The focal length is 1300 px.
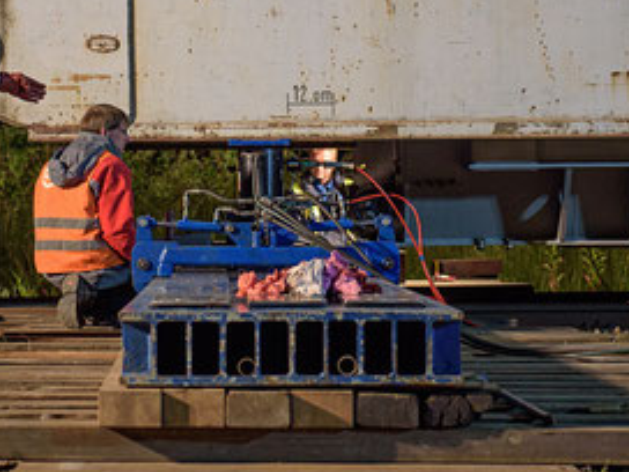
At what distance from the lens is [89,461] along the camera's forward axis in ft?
14.1

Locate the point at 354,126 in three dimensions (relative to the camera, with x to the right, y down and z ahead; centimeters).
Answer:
(21, -58, 691)

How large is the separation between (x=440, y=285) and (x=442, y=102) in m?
1.86

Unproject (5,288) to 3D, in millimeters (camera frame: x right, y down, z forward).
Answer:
(-2323, 397, 9701)

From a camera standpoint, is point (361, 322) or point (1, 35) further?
point (1, 35)

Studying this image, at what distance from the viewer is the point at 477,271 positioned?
8810 millimetres

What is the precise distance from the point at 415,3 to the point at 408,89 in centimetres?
45

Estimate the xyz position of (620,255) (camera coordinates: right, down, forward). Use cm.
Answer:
(232, 14, 1021)

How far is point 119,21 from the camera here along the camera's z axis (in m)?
6.79

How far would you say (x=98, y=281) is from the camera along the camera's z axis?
6560 millimetres

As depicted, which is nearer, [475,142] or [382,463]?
[382,463]

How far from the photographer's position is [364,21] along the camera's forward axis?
6.86m

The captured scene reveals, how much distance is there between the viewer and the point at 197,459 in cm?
428

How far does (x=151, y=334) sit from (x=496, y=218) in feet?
11.7

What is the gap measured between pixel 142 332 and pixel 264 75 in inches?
116

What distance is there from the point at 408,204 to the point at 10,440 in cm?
316

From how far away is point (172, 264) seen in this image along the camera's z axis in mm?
5895

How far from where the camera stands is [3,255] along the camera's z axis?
990cm

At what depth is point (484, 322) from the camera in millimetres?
7410

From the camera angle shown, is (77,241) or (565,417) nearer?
(565,417)

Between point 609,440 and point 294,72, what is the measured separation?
10.1ft
